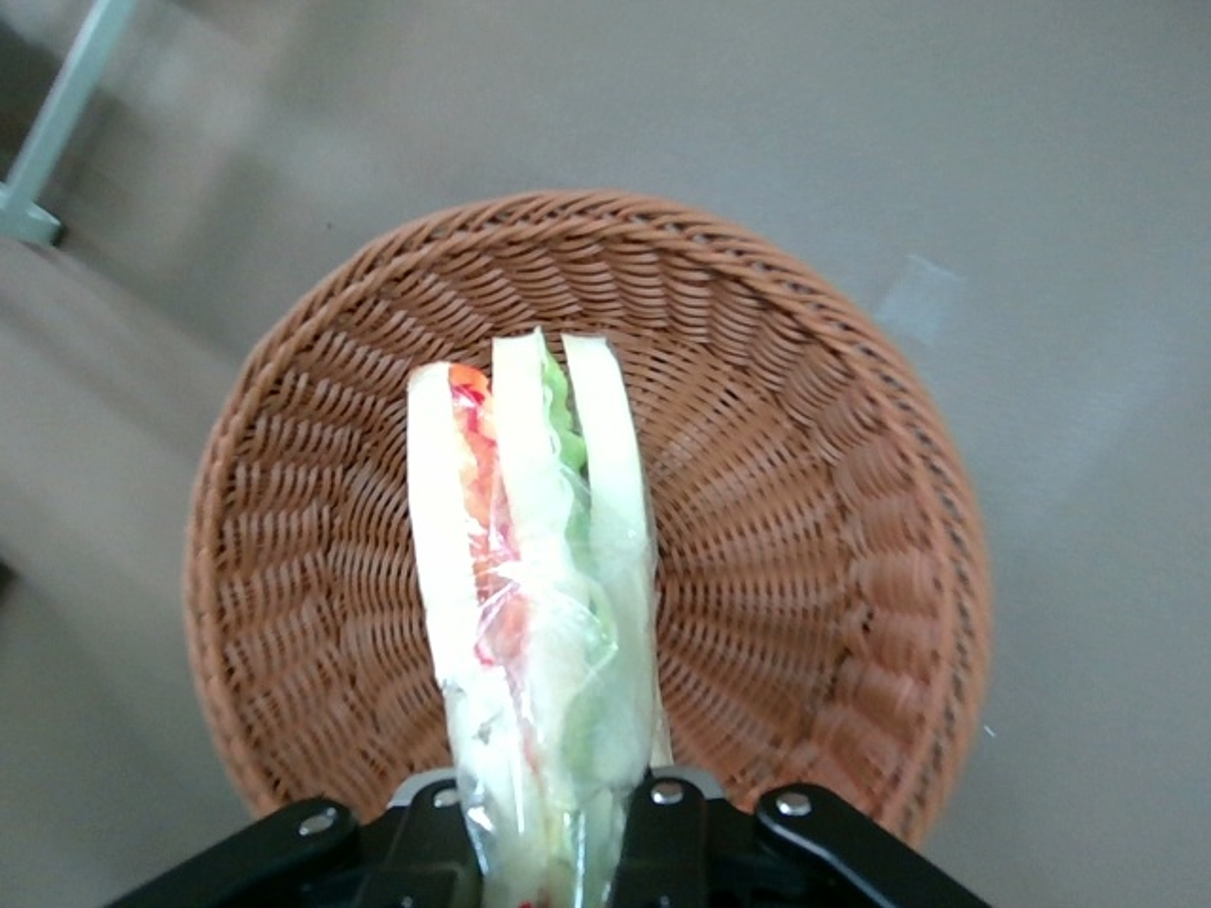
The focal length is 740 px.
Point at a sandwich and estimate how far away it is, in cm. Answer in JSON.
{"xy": [538, 606], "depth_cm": 13.5}
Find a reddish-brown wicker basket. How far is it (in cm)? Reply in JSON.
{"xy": [795, 475], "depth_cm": 29.0}
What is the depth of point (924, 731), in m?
0.247
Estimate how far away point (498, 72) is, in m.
0.313
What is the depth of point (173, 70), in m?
0.334
